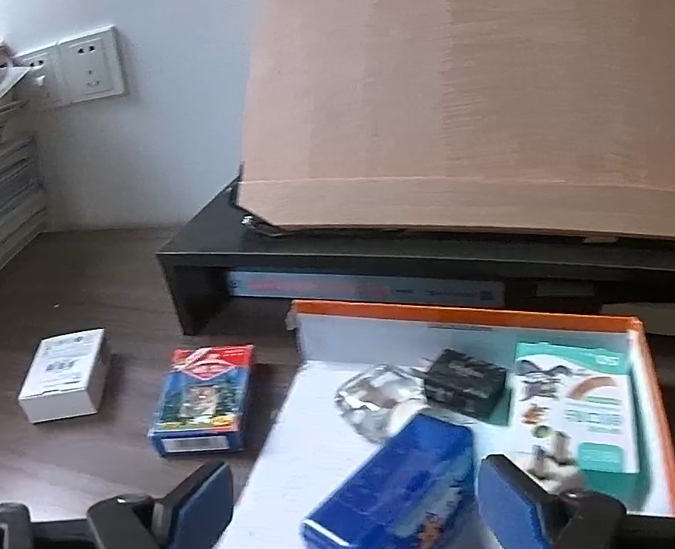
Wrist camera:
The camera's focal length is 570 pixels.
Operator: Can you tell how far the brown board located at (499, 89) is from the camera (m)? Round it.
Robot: Roughly 0.39m
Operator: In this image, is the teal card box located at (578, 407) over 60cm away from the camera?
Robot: No
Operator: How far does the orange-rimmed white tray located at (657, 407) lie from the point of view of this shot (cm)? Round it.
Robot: Roughly 26cm
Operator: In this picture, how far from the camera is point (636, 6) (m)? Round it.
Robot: Roughly 0.36m
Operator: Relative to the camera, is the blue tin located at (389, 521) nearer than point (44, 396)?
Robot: Yes
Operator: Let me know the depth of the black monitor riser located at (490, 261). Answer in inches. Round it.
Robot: Roughly 14in
